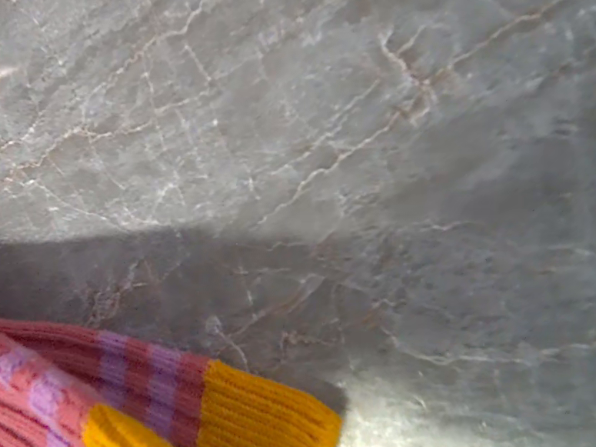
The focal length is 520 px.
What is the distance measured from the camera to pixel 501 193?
0.13m

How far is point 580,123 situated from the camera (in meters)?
0.13

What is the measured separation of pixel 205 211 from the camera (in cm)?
15.4

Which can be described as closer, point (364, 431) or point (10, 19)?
point (364, 431)

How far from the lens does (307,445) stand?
0.473ft

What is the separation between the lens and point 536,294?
13.3 centimetres

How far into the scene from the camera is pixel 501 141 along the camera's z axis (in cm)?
13.3

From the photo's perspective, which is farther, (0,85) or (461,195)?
(0,85)

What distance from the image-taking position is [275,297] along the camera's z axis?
15.0cm

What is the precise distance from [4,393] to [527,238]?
0.531 feet

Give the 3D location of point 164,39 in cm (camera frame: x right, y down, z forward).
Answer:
(-4.1, -5.2, 15.4)

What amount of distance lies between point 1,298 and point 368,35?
15.2 cm

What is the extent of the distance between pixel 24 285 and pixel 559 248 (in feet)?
0.54

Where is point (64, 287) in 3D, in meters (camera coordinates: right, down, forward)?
(-0.083, 0.021, 0.170)

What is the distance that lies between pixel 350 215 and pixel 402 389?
4.5 centimetres

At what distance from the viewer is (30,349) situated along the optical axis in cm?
16.3

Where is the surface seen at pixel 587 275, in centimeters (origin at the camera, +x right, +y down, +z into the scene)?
(6.3, 1.1, 13.0)

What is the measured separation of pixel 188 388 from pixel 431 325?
0.231 feet

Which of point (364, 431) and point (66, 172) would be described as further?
point (66, 172)

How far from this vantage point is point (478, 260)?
0.445 feet

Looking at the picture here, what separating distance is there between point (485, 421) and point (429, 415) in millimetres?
13
